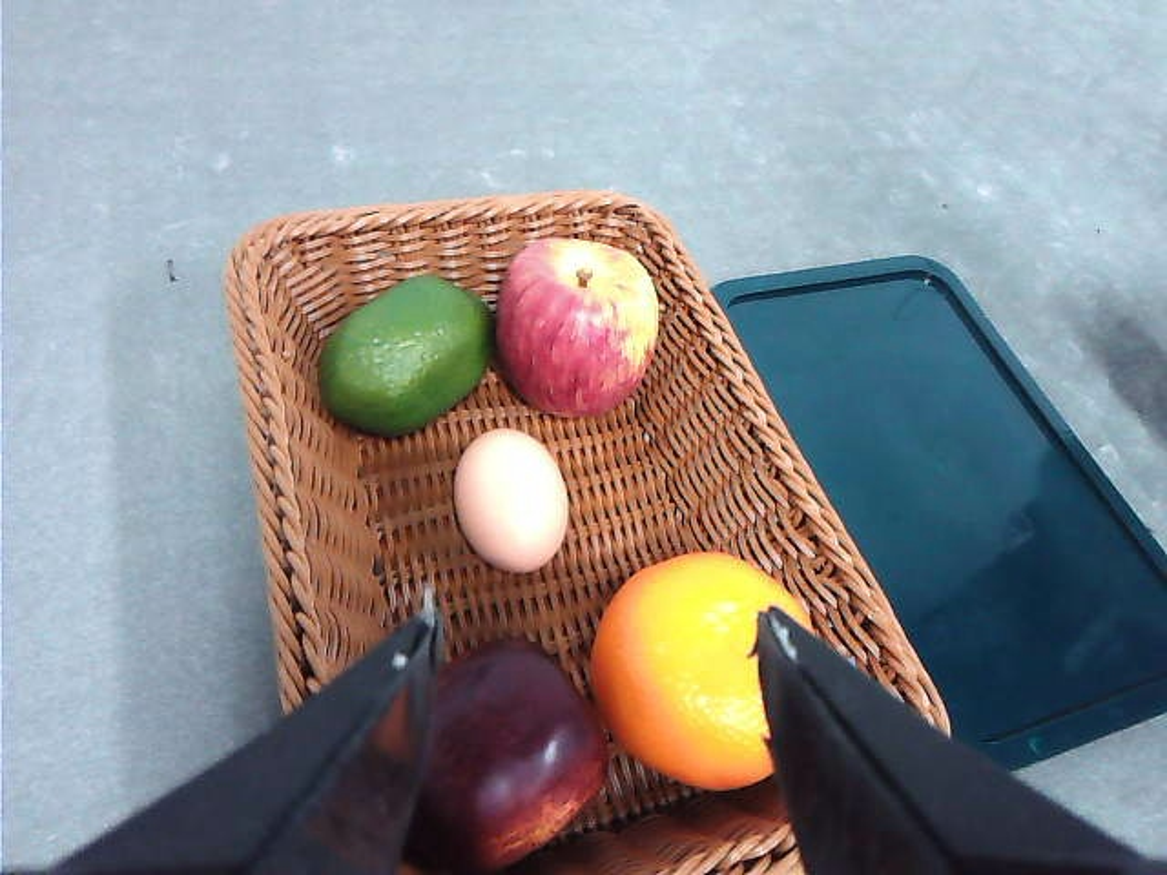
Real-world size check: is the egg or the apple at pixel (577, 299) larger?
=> The apple.
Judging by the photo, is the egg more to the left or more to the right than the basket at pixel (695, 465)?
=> Left.
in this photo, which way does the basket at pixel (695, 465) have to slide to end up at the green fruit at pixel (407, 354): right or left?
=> Left.
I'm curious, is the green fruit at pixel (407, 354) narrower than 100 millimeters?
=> Yes.
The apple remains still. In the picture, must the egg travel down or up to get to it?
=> Up.
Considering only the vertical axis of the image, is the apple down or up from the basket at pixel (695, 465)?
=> Up.
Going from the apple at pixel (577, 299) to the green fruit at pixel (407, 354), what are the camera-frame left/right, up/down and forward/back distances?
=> Left by 67 millimeters, down by 23 millimeters, back by 5 millimeters.
